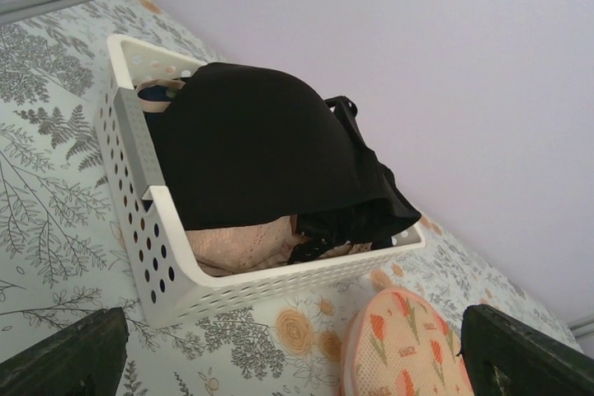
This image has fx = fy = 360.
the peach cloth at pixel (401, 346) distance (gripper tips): 9.8 inches
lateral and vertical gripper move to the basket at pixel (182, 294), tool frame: 2.3 inches left; 2.3 inches down
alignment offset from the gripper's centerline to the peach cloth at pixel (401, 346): 3.8 inches right; 6.8 inches down
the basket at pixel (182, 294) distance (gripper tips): 4.5 inches
